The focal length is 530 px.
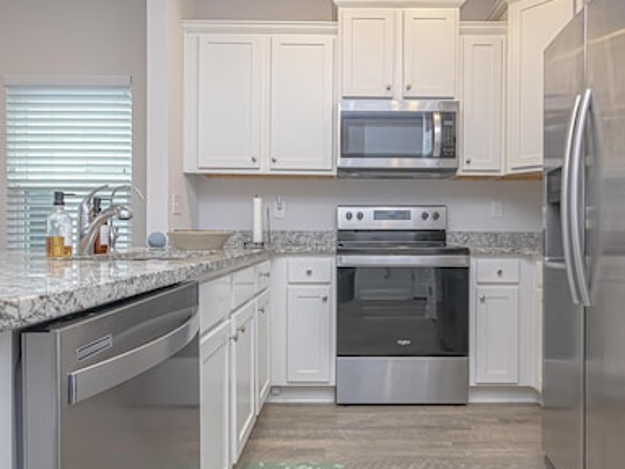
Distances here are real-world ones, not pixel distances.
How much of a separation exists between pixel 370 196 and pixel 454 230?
61cm

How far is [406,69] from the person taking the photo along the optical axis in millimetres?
3151

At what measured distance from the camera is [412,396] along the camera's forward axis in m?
2.95

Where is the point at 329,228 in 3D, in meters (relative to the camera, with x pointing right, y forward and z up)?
(0.12, 3.58, 0.04)

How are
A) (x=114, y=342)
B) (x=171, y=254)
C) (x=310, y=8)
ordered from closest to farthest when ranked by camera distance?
(x=114, y=342)
(x=171, y=254)
(x=310, y=8)

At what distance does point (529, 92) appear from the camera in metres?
3.04

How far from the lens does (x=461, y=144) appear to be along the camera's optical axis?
3191 millimetres

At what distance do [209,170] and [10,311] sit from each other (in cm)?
275

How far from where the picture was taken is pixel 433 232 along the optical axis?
3473mm

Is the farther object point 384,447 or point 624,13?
point 384,447

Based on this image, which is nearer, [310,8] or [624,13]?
[624,13]

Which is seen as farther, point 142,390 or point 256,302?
point 256,302

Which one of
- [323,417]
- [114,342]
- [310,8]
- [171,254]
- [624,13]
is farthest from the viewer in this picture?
[310,8]

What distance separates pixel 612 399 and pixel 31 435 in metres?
1.50

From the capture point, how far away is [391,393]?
2967mm

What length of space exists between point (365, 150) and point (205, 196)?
46.3 inches

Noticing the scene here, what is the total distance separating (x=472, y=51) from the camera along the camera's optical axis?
3.19m

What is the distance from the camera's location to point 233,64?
327 cm

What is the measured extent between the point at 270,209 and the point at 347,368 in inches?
47.8

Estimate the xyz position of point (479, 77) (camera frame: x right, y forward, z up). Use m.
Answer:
(1.01, 3.19, 0.95)

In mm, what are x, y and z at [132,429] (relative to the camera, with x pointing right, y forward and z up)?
(-304, 916, -331)

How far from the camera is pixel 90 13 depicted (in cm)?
373

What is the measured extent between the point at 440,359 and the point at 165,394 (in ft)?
7.13
